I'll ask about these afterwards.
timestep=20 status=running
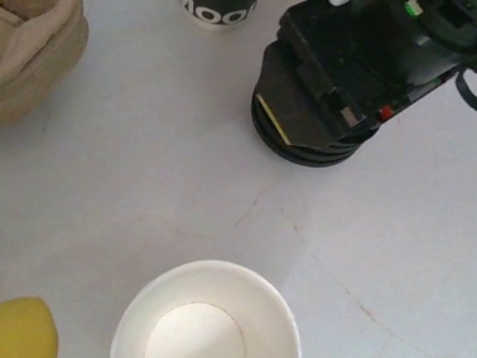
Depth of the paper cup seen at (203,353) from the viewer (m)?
From the viewpoint of this photo, the paper cup seen at (203,353) is 0.308 m away.
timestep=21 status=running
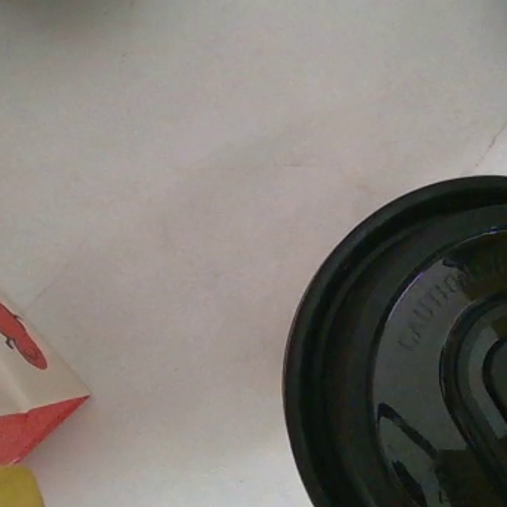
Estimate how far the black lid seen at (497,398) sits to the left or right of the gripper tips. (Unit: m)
The side-to-side move that centers the gripper on the black lid seen at (497,398) is 0.031 m to the right.
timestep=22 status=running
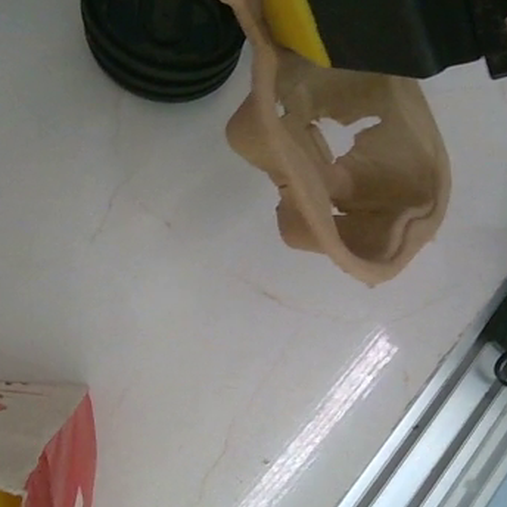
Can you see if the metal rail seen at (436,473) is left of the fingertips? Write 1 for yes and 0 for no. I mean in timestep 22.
0
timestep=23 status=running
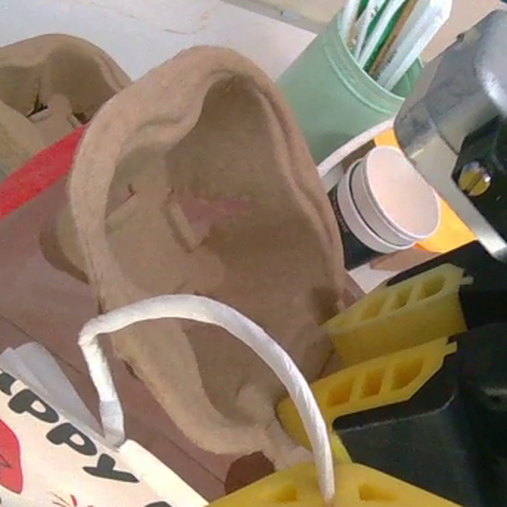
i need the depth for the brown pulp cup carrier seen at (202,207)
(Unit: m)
The brown pulp cup carrier seen at (202,207) sits 0.202 m from the camera.
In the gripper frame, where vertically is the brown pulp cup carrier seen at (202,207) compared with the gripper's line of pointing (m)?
Aligning the fingers with the brown pulp cup carrier seen at (202,207), as seen in the wrist camera, takes a vertical move of 0.007 m up.
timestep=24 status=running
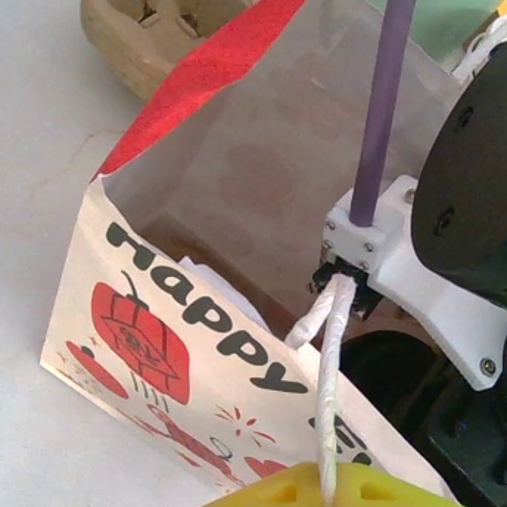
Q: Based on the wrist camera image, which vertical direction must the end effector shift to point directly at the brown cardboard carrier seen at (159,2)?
In the camera picture, the jaws need to travel toward the brown cardboard carrier seen at (159,2) by going up.
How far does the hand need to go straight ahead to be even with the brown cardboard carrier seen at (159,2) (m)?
Counting only the direction the gripper points, the brown cardboard carrier seen at (159,2) is ahead of the jaw tips by 0.390 m.
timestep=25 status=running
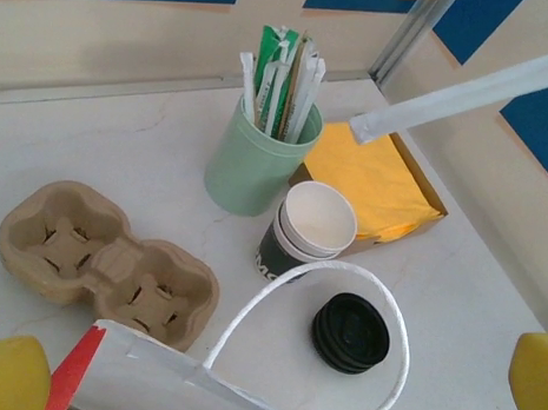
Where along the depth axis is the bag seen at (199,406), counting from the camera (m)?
Relative to the camera, the bag seen at (199,406) sits at a depth of 0.306 m.
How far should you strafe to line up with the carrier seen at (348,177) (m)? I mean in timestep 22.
In the left-right direction, the carrier seen at (348,177) is displaced from the claw by 0.010 m to the right.
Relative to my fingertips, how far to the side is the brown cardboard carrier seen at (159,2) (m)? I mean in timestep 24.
Measured left/right from the fingertips, the brown cardboard carrier seen at (159,2) sits 0.120 m to the left.
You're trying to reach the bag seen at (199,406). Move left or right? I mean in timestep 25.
Relative to the gripper, the bag seen at (199,406) is on the left.
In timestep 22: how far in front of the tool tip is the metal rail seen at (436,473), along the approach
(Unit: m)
Moving straight along its axis, the tool tip reaches the level of the metal rail seen at (436,473) after 0.224 m.
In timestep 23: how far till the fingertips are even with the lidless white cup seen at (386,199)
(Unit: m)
Along the tool axis, the lidless white cup seen at (386,199) sits beyond the tool tip by 0.383 m.
